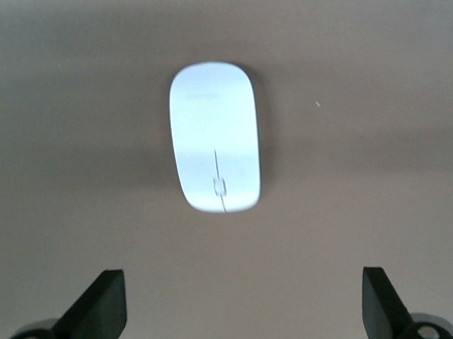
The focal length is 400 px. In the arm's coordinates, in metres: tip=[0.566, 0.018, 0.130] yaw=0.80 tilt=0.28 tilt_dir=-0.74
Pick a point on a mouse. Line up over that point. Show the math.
Mouse: at (217, 136)
Where the gripper would land: (253, 151)
Error right in the image ≈ -0.024 m
Error up in the image ≈ 0.012 m
Image right, in the arm's axes = (cos(yaw), sin(yaw)) = (cos(0.80), sin(0.80)) = (0.697, 0.717)
Image up, in the arm's axes = (-sin(yaw), cos(yaw)) = (-0.717, 0.697)
Move = error right · image right + error up · image up = -0.024 · (0.697, 0.717) + 0.012 · (-0.717, 0.697) = (-0.025, -0.009) m
New position = tip + move = (0.566, 0.018) + (-0.025, -0.009) = (0.541, 0.009) m
Length of the move = √((-0.025)² + (-0.009)²) = 0.027 m
Lined up already (within 0.02 m)? 0.027 ≥ 0.02, so no
